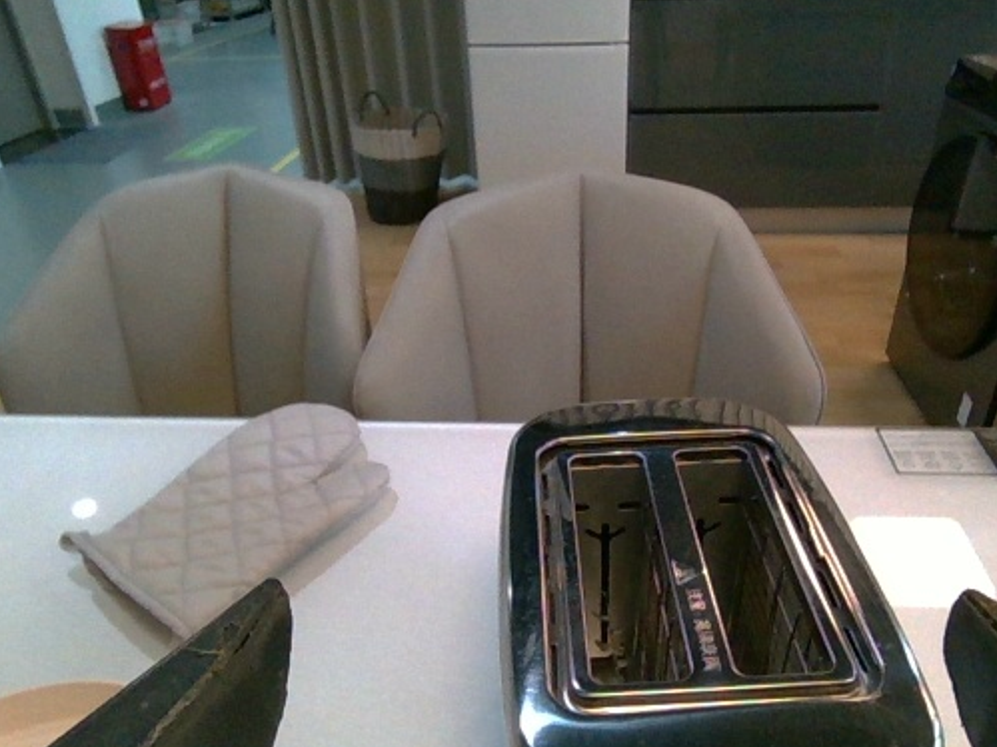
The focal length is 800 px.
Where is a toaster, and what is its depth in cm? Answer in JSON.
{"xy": [712, 744], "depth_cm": 26.1}
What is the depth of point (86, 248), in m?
0.939
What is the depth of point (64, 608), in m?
0.576
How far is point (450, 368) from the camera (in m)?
0.873
